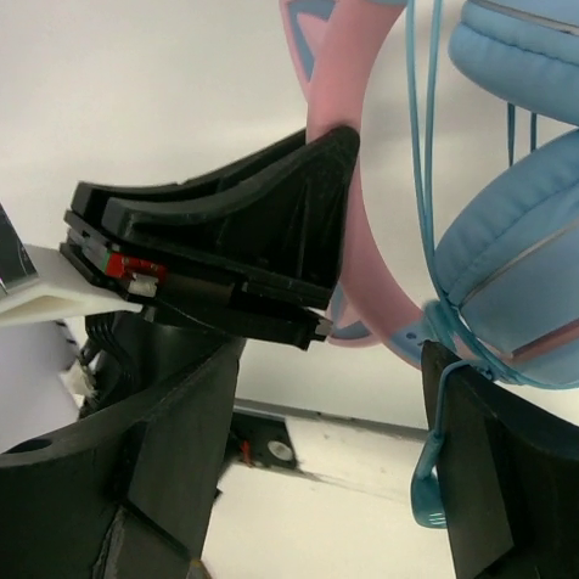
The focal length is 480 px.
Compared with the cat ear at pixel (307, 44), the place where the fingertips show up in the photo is lower.
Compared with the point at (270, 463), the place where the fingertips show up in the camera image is higher.
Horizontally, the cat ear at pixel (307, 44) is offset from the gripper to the left.
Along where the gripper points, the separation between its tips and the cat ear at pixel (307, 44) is 142 mm.
